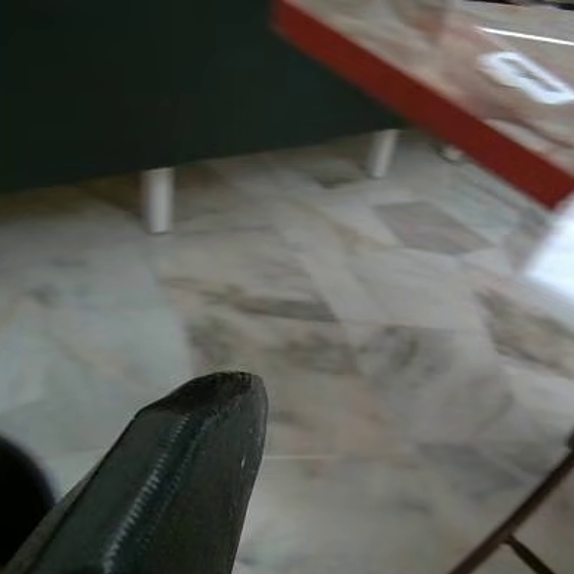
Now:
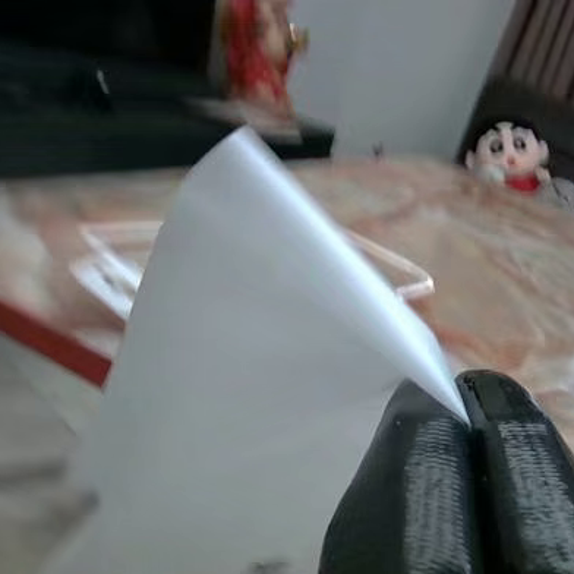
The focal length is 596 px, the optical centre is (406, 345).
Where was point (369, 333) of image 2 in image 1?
moved
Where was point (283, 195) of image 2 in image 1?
moved
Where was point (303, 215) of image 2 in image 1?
moved
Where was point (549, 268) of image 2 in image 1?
out of view
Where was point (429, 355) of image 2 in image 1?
moved
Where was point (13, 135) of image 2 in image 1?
out of view
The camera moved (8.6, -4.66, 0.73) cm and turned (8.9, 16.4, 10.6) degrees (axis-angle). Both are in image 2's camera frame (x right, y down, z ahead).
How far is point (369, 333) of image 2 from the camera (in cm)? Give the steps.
Match in image 1: it moved, so can't triangulate
Depth by eye ≈ 8.9 cm
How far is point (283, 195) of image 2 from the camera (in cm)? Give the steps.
Match in image 1: it moved, so can't triangulate
Depth by eye ≈ 9.6 cm
